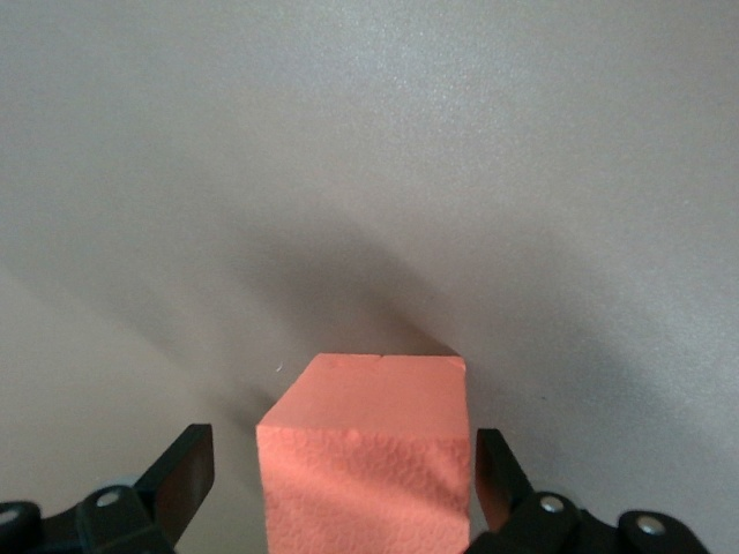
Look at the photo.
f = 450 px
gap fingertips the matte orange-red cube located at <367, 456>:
1.7 in
